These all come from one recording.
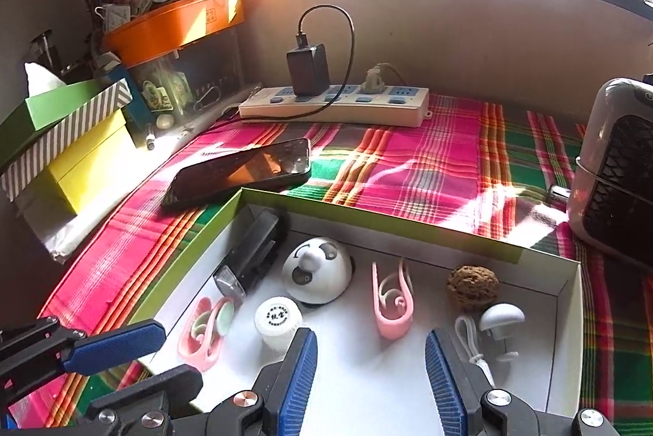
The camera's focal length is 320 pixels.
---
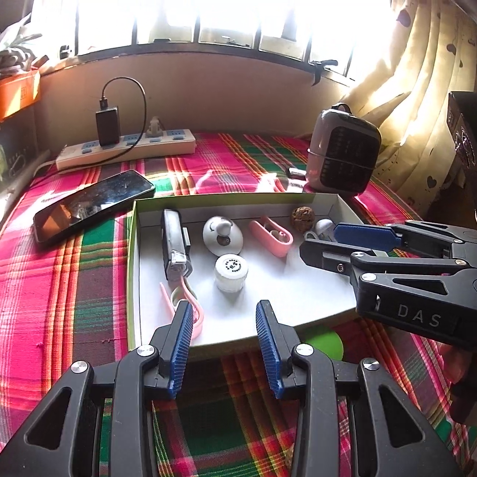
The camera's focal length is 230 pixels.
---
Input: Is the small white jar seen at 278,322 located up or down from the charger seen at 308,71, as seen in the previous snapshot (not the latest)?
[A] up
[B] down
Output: B
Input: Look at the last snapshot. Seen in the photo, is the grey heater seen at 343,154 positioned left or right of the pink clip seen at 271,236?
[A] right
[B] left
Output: A
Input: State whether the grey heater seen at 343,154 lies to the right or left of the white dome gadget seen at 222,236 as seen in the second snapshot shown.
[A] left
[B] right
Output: B
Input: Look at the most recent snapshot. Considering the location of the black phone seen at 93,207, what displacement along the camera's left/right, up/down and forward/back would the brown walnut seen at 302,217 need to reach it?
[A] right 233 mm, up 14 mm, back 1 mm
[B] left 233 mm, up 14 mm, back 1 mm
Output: B
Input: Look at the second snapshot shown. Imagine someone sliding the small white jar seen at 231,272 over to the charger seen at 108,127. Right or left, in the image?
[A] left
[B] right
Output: A
